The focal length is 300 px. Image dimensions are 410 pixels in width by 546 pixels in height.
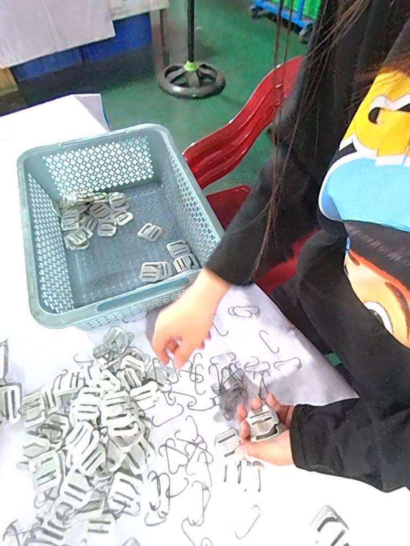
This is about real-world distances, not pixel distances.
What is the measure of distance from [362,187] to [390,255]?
0.049 meters

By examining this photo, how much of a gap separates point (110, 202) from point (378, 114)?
57.0 centimetres

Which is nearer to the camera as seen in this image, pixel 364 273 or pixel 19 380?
pixel 364 273

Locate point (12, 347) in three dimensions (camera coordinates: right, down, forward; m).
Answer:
(-0.312, 0.121, 0.487)

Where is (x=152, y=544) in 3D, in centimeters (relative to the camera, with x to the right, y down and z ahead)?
(-6.4, 33.1, 36.7)

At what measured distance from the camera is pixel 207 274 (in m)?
0.362

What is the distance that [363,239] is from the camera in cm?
20.7

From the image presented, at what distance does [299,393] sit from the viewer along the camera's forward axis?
1.497ft

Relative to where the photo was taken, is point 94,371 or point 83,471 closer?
point 83,471

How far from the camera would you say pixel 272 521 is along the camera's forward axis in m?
0.377

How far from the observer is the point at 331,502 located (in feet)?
1.282

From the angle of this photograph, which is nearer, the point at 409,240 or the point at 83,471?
the point at 409,240

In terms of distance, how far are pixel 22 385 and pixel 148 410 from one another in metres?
0.198

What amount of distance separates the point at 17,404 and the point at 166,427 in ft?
0.719

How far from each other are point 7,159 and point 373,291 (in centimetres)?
110.8

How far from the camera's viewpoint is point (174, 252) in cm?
58.9

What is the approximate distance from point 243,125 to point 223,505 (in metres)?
0.873

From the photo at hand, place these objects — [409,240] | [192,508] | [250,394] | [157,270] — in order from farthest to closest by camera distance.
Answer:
[157,270] > [250,394] > [192,508] > [409,240]

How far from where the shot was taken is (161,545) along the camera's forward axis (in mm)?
366

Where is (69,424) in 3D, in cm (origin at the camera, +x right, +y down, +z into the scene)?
(-19.2, 21.5, 42.6)

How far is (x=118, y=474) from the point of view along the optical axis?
393 mm

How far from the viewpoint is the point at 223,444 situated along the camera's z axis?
0.420m

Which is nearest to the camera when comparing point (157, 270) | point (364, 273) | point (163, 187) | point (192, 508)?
point (364, 273)
